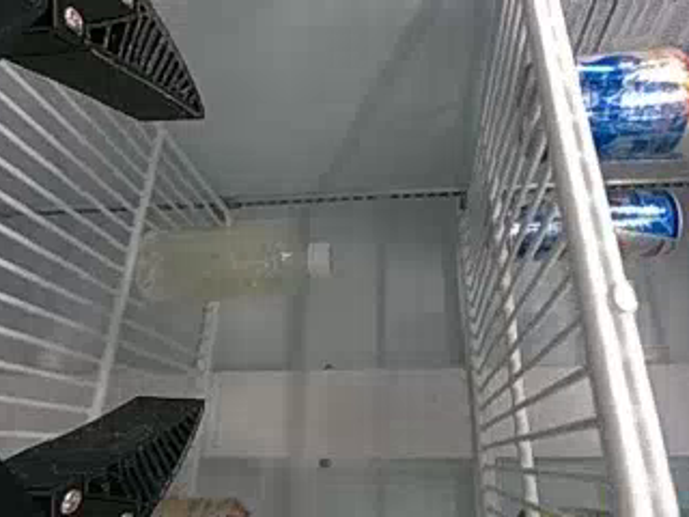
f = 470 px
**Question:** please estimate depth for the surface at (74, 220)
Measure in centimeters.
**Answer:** Maybe 58.9 cm.

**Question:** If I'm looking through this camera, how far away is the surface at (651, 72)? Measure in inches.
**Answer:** 7.9 in from the camera.

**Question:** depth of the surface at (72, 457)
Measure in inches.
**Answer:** Around 4.9 in.

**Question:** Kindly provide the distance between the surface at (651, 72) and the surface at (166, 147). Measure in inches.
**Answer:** Estimated: 15.8 in.

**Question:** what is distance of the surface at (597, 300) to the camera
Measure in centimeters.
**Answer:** Somewhere near 13.8 cm.

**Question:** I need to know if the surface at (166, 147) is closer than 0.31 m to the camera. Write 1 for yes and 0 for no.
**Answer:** 0

